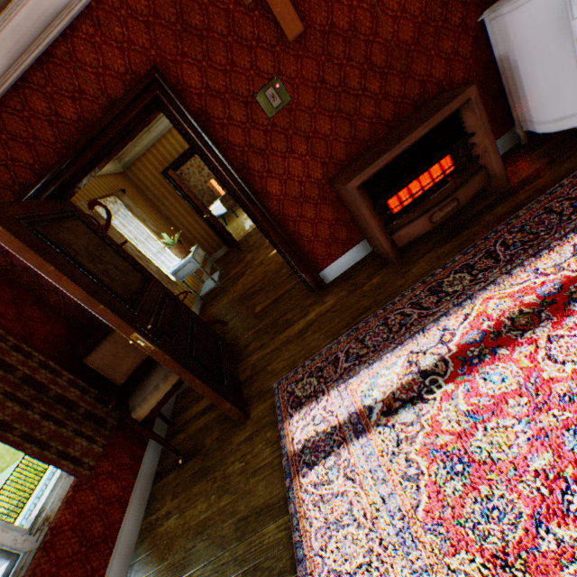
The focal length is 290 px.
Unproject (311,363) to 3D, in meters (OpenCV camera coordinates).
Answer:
(0.19, 0.63, 2.40)

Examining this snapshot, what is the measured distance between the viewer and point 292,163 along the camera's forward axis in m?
2.70

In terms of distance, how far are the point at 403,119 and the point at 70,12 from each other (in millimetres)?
2709

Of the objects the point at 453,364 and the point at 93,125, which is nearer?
the point at 453,364

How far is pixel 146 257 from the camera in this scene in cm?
491

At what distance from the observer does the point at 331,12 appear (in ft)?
7.48

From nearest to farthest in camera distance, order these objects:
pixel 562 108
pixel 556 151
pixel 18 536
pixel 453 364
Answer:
pixel 453 364
pixel 18 536
pixel 562 108
pixel 556 151

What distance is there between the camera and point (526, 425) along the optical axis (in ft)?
4.08

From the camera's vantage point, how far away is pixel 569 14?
188 centimetres

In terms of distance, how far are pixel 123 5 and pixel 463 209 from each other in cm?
315

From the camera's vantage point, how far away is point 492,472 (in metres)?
1.20

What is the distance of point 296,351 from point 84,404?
1.86 meters

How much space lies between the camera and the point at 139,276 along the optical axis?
2703 mm

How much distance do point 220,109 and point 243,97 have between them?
0.72 feet

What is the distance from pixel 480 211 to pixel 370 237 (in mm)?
936

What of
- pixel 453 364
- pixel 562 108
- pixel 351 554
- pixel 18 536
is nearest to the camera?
pixel 351 554

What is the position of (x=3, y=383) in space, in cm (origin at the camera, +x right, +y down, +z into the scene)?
(-205, 68, 207)

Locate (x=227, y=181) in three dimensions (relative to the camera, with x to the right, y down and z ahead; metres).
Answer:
(-0.56, -0.98, 2.64)

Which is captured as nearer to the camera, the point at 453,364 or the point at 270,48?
the point at 453,364

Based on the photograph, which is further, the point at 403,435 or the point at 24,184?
the point at 24,184

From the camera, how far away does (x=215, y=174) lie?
267 centimetres

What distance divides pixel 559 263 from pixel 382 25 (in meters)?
2.27

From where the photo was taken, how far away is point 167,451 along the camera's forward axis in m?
2.85
